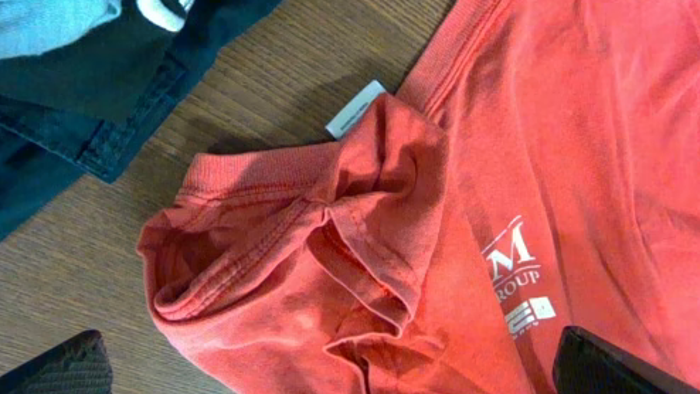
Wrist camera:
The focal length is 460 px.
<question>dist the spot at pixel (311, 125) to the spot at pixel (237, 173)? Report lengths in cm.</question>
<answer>4.1 centimetres</answer>
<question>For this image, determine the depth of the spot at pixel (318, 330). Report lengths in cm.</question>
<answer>22.1 centimetres</answer>
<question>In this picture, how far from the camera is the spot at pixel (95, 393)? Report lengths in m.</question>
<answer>0.088 metres</answer>
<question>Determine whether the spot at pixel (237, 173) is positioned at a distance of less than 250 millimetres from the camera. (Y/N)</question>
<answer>Y</answer>
